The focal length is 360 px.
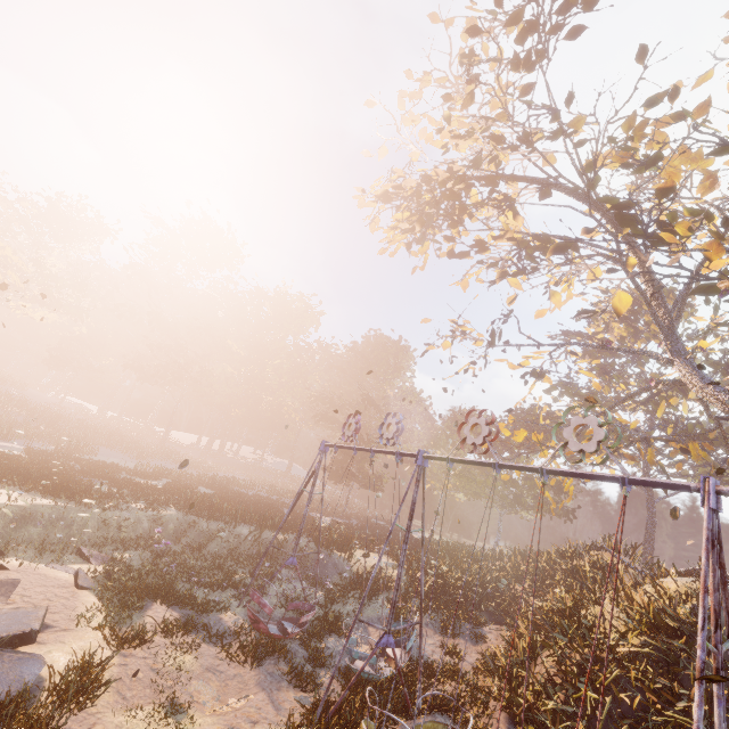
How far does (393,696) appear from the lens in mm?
9148

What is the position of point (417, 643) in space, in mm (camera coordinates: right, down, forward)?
(1983, 10428, 13648)

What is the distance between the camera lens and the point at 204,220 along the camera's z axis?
67688 mm

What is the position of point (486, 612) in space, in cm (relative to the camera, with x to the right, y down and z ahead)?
(644, 1303, 1917)

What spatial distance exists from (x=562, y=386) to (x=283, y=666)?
110ft

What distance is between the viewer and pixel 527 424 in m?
43.4

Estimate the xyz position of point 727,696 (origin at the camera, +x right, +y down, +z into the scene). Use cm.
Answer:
(806, 738, 810)

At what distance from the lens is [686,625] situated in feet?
31.8

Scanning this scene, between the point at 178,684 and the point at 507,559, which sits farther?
the point at 507,559

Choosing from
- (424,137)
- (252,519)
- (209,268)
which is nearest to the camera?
(424,137)

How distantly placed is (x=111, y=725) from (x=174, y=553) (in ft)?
32.4

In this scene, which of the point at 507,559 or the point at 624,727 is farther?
the point at 507,559

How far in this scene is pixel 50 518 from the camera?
14258 millimetres

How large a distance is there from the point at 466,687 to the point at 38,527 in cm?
1602

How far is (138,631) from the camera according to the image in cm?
884

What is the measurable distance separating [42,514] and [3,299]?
4993 cm

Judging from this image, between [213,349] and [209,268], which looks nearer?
[213,349]

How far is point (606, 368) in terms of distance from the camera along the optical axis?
147 ft

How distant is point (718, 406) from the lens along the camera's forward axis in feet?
45.5

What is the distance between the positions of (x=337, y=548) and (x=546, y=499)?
3353 centimetres

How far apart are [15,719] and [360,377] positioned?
5338cm

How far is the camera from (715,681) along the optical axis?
4.13 meters

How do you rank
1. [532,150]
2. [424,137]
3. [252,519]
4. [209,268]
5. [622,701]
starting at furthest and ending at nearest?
[209,268] > [252,519] > [424,137] > [532,150] > [622,701]
